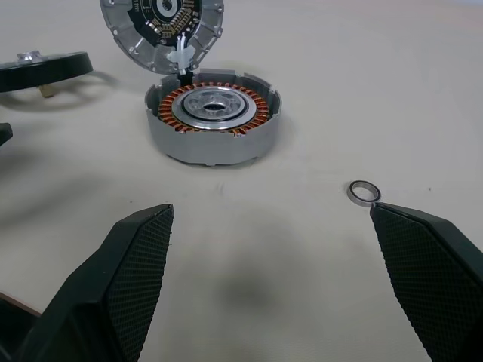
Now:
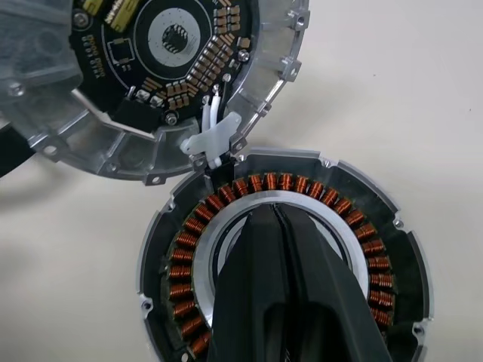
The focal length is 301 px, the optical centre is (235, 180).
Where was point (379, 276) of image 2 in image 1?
[262, 109]
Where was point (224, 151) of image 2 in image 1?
[187, 66]
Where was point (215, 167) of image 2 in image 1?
[182, 74]
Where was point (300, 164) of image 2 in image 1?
[227, 78]
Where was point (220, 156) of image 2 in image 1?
[185, 69]
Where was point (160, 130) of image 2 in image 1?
[158, 45]
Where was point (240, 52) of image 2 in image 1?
[194, 18]
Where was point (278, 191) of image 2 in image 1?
[215, 86]
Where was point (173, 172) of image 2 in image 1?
[162, 71]
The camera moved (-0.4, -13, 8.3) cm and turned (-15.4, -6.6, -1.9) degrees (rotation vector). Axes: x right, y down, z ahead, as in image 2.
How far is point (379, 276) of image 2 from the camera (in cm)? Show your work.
Match in image 1: (262, 109)
Lens distortion: small
Without the rotation = (262, 109) rotated by (15.4, 6.6, 1.9) degrees = (307, 15)
Disparity in y = 15 - 276 = -261 px
Pixels from centre = 15 - 180 = -165 px
Depth = (focal length * move down - pixels from centre * move ahead) / disparity = (301 * (-13) - (-165) * 8.3) / (-261) = (-3913 - (-1369.5)) / (-261) = -2543.5 / (-261) = 9.7 cm
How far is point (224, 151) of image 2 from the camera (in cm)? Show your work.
Match in image 1: (187, 66)
Lens distortion: small
Without the rotation = (187, 66) rotated by (15.4, 6.6, 1.9) degrees = (223, -39)
Disparity in y = -39 - 151 = -190 px
Pixels from centre = -39 - 180 = -219 px
Depth = (focal length * move down - pixels from centre * move ahead) / disparity = (301 * (-13) - (-219) * 8.3) / (-190) = (-3913 - (-1817.7)) / (-190) = -2095.3 / (-190) = 11.0 cm
